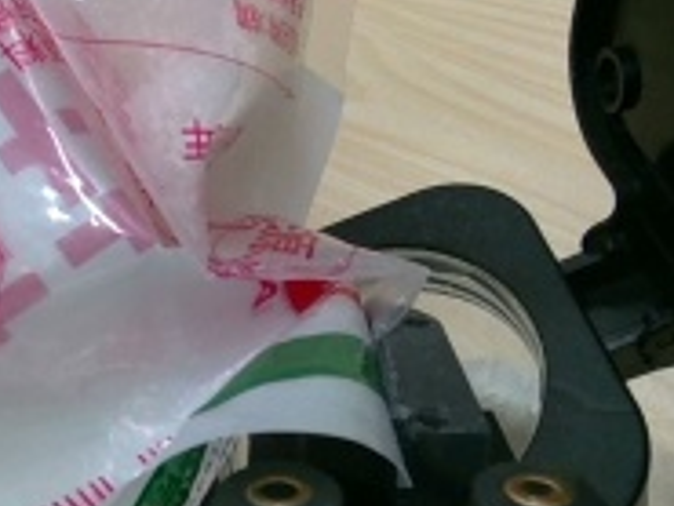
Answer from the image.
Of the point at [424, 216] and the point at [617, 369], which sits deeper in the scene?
the point at [424, 216]
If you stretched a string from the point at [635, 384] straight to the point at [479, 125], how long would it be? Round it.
0.11 m
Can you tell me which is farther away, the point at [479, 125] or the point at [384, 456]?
the point at [479, 125]
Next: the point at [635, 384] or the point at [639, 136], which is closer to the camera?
the point at [639, 136]
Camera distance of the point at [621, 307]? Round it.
0.13 m
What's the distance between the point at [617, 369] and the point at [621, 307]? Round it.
0.01 m
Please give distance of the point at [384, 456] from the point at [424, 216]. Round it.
0.08 m
